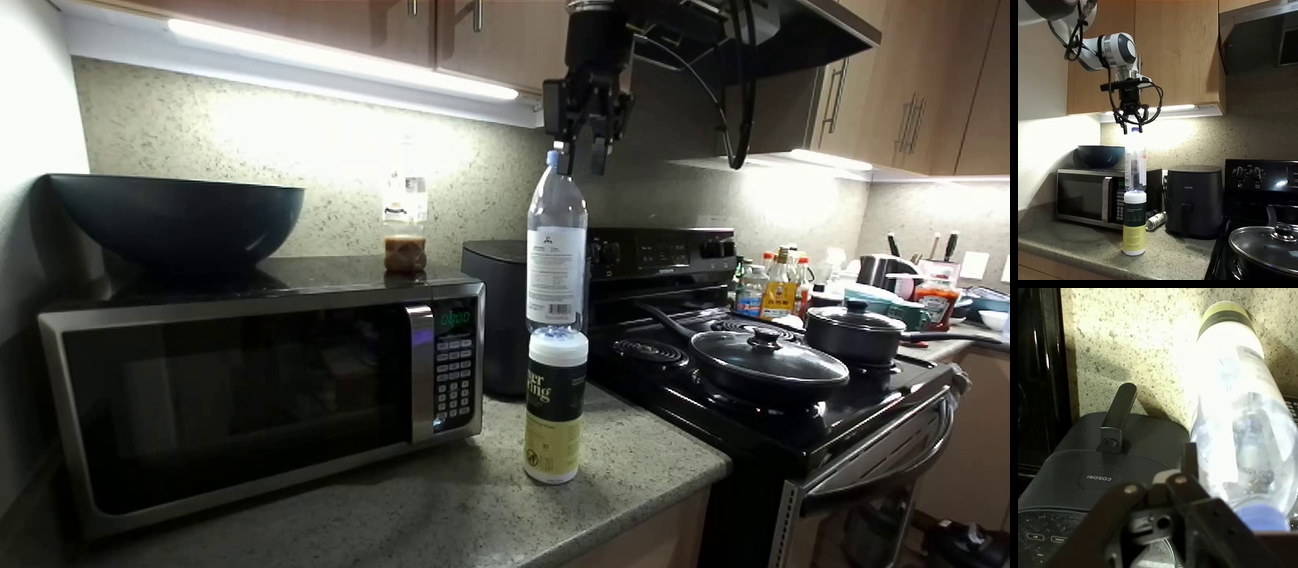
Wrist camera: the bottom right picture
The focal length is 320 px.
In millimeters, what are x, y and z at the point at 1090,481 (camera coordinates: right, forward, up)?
(-94, 467, -77)

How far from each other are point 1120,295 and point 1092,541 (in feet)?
1.746

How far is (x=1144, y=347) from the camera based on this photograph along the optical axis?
0.592 metres

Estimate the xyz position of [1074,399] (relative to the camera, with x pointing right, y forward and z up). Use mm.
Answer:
(-163, 660, 57)

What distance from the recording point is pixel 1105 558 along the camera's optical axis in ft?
0.288

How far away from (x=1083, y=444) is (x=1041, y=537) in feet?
0.540

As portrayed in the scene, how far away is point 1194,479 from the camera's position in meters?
0.123

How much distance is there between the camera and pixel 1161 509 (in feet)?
0.381

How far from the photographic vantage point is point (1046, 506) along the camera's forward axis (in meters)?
0.428

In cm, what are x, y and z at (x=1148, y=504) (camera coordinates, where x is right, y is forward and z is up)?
(-0.3, 11.8, -2.8)

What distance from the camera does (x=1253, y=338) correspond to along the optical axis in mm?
350

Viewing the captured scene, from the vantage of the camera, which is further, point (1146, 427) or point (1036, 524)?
point (1146, 427)

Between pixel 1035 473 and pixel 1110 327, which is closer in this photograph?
pixel 1110 327

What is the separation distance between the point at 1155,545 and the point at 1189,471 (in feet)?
1.044

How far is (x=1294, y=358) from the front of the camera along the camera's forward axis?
1.825ft

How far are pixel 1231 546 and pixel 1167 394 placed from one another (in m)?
0.558

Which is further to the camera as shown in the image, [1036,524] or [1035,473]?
[1035,473]

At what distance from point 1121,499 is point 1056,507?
0.342m

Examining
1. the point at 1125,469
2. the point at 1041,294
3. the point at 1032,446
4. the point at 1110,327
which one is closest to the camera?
the point at 1125,469

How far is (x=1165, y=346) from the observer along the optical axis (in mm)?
586

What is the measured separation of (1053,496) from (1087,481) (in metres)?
0.049

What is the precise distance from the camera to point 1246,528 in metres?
0.087

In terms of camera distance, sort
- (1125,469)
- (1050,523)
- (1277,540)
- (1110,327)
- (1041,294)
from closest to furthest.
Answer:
(1277,540), (1050,523), (1125,469), (1041,294), (1110,327)
